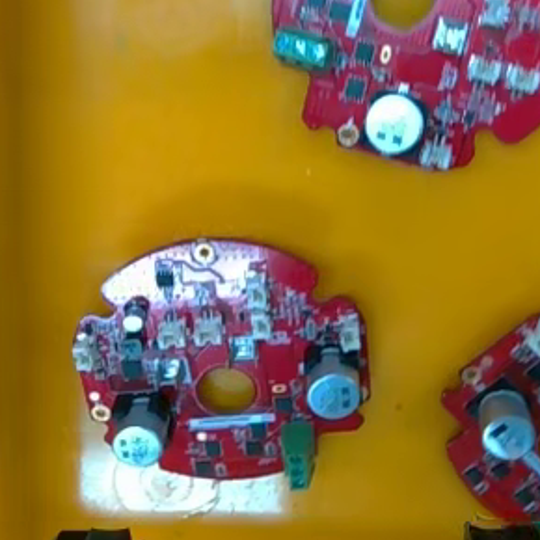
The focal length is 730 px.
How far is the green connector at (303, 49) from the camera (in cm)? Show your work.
Actual span ≈ 1.7 cm
Endpoints: (274, 40), (332, 59)
Span in pixels = sqrt((332 - 274)^2 + (59 - 40)^2) = 61 px
Depth = focal length * actual span / span in pixels = 730 * 1.7 / 61 = 20.3 cm
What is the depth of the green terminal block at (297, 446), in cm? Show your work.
Actual span ≈ 2.2 cm
Endpoints: (297, 419), (297, 488)
Span in pixels = 488 - 419 = 69 px
Depth = focal length * actual span / span in pixels = 730 * 2.2 / 69 = 23.3 cm
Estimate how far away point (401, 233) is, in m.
0.230
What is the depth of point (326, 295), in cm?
23.6
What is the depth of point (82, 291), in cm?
23.7
